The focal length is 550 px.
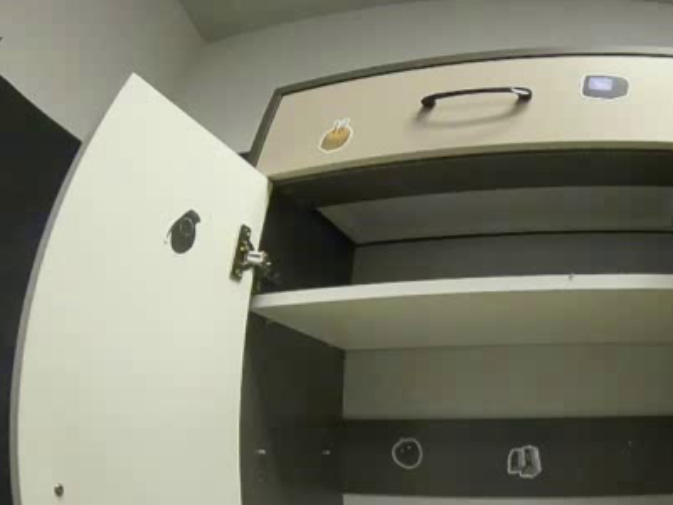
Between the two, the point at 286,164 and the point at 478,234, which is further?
the point at 478,234

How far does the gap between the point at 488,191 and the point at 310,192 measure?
213 millimetres

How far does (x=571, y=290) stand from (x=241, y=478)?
39.1 cm

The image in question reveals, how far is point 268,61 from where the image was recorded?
2.00m

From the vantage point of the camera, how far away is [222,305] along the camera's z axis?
0.53m

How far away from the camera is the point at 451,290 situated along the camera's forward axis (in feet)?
1.62

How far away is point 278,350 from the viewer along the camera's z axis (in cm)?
62.7

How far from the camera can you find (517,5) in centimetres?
171.0

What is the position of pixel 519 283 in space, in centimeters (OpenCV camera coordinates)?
(16.7, 3.2, 46.8)

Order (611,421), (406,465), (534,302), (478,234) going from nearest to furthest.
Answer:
(534,302) < (611,421) < (406,465) < (478,234)

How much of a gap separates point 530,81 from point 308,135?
9.95 inches

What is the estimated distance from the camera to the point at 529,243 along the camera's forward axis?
2.416ft

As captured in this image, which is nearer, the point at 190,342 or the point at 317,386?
the point at 190,342

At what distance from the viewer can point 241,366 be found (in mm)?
545

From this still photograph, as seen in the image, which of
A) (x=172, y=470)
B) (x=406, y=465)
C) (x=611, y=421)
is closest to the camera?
(x=172, y=470)

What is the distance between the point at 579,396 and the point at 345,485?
36.0cm

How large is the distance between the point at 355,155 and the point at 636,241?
1.380 ft

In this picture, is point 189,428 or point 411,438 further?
point 411,438

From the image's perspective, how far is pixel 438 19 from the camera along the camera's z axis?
1783 millimetres

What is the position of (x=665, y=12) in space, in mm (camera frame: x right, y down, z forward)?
(975, -1078, 1512)

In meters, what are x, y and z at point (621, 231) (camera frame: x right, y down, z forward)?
(0.393, -0.047, 0.681)

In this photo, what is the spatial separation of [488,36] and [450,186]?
1.34 metres

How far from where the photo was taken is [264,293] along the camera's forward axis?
1.999 ft
